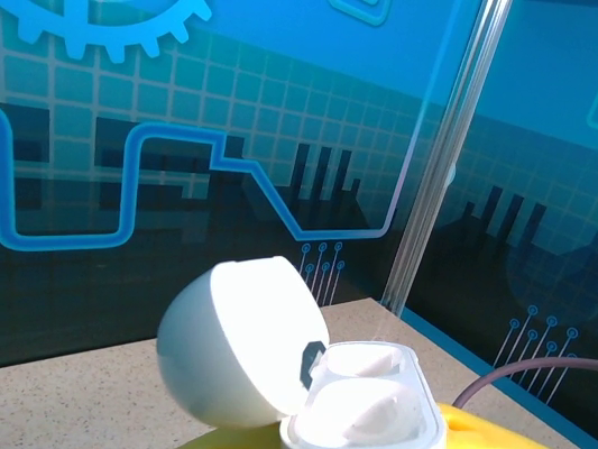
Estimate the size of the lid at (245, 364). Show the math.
True size ≈ 2.5 cm
Edge pixels: (235, 262), (251, 426)
Size in pixels = √((251 - 235)² + (426 - 262)²) = 165 px
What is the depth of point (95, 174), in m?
0.475
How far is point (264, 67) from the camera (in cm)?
54.9
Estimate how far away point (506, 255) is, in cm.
78.2
